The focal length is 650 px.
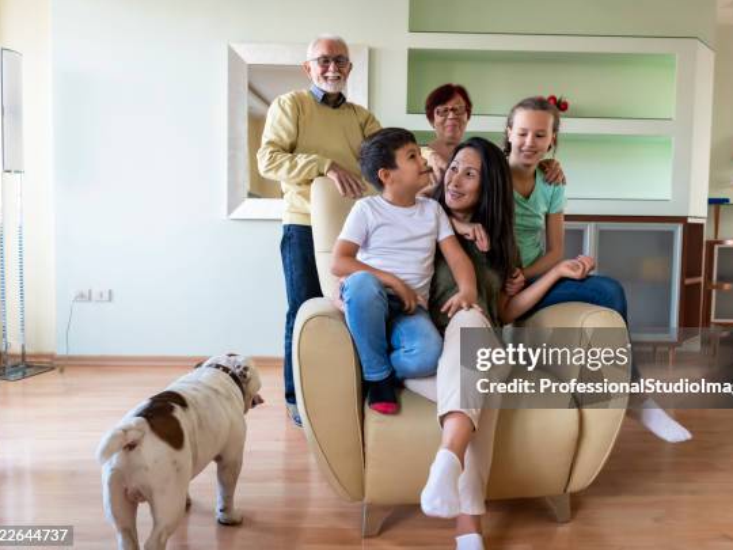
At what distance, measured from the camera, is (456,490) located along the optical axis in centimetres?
139

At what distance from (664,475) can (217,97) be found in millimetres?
2945

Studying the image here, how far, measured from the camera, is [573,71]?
4054 millimetres

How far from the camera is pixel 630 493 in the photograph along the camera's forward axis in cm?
194

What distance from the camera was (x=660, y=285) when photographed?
3.79 metres

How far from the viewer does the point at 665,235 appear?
377cm

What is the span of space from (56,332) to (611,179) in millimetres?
3495

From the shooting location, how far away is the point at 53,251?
12.5 feet

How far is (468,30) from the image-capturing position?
3.94 meters

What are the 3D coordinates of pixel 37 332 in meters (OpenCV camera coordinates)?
(-1.91, 0.33, 3.86)

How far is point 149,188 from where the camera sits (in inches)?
148

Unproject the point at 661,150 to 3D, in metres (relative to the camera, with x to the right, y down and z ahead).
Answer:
(1.86, -0.79, 4.07)

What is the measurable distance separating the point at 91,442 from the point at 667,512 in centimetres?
192

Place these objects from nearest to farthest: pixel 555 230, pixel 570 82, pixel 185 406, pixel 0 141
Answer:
pixel 185 406 → pixel 555 230 → pixel 0 141 → pixel 570 82

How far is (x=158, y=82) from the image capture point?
371 cm

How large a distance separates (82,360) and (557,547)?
9.99 feet

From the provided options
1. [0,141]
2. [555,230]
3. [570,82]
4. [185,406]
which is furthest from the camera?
[570,82]

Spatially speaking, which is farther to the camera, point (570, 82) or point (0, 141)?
point (570, 82)

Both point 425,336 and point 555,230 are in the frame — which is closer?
point 425,336

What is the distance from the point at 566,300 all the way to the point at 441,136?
1023 mm

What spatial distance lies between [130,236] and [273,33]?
1.41 metres

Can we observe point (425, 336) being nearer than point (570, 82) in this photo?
Yes

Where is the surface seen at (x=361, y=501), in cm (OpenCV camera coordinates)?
(-1, 58, 167)
